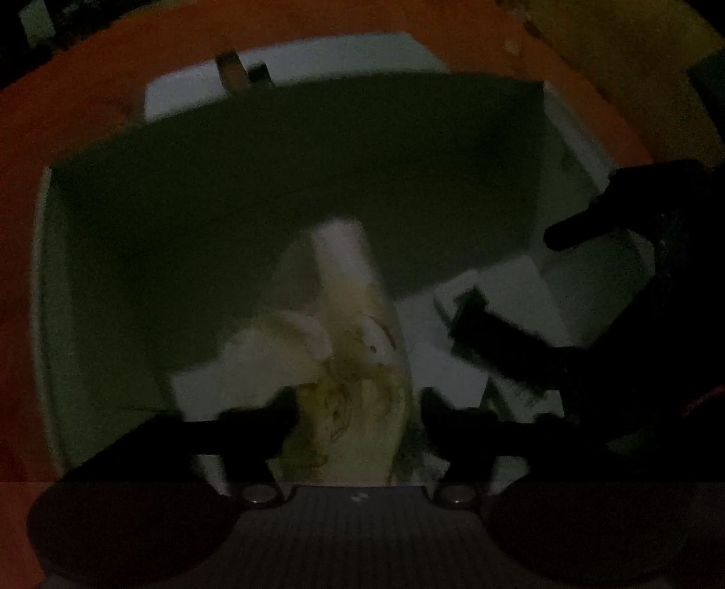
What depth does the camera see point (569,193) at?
24.9 cm
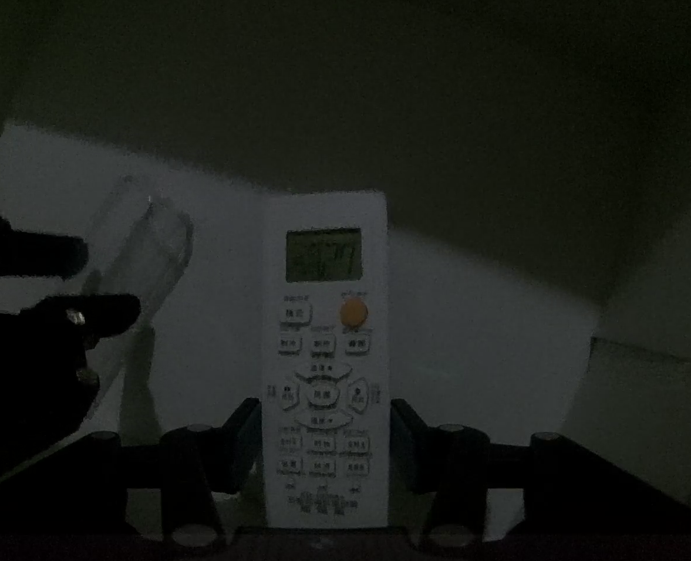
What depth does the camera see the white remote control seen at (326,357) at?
11.9 cm
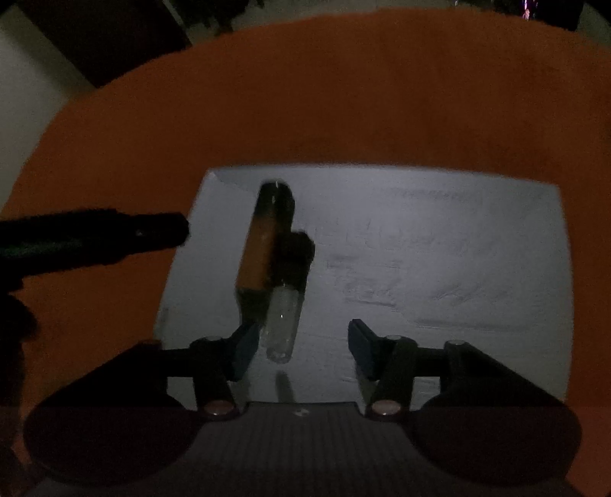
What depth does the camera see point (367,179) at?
23.8 cm
